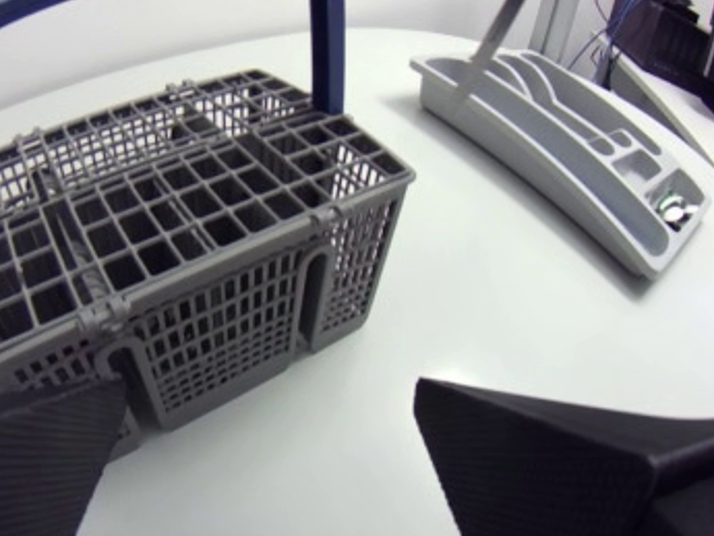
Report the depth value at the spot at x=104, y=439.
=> about 8.4 centimeters
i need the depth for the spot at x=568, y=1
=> about 74.1 centimeters
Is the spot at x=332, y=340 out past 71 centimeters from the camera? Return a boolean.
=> false
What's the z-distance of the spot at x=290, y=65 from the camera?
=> about 59.0 centimeters
